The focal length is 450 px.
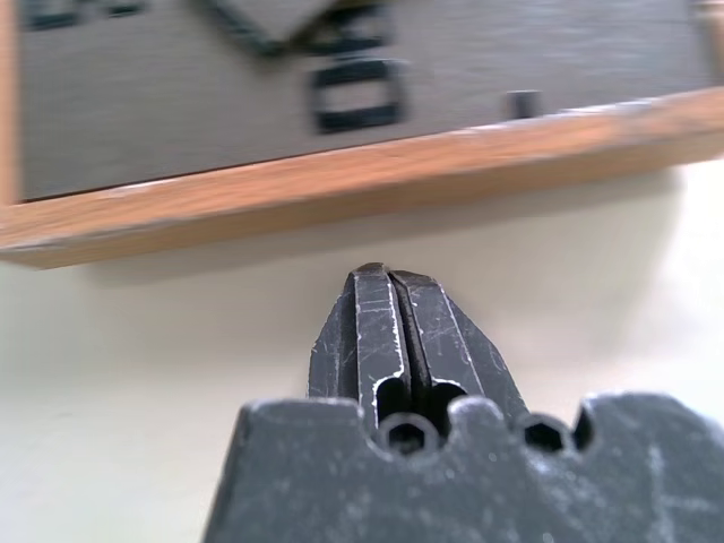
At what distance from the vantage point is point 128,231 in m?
0.091

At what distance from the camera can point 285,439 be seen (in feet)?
0.158

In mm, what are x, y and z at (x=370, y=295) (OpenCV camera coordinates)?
(3, 4, 78)

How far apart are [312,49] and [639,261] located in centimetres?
9.4

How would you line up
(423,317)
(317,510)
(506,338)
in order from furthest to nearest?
1. (506,338)
2. (423,317)
3. (317,510)

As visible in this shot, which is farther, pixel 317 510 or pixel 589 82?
pixel 589 82

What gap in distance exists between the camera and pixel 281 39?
0.099 meters

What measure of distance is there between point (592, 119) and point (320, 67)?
5.8 cm

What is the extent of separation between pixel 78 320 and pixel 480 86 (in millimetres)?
114

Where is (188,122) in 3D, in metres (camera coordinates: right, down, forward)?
(-0.036, -0.032, 0.097)

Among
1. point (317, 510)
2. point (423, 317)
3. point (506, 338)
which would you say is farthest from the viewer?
point (506, 338)

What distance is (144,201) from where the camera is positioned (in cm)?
9.2

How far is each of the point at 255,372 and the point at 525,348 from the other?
0.066 meters

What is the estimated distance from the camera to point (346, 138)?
3.74 inches

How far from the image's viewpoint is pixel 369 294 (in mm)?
79

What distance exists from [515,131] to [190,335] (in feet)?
0.292

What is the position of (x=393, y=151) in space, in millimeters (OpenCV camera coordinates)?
(8, -24, 91)

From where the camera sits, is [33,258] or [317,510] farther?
[33,258]

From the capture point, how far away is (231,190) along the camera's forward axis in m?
0.091

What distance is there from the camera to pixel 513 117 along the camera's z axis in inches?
3.64

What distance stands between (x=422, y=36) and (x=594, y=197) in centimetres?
6.0

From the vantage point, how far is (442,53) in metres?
0.097

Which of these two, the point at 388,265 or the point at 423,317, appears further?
the point at 388,265
